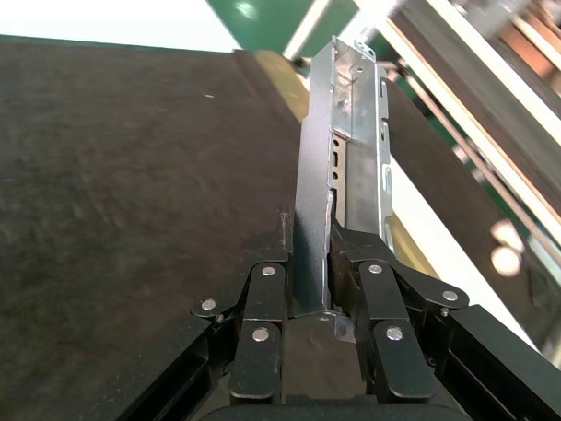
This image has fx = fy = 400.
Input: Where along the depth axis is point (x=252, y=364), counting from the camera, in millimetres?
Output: About 85 mm.
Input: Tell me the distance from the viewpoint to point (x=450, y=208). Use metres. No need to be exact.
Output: About 1.26 m.
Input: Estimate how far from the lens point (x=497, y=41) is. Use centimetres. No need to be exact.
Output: About 126 cm.
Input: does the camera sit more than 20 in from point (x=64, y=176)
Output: Nope.
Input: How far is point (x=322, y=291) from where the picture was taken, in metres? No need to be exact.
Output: About 0.14 m.
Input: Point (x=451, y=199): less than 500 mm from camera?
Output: Nope.
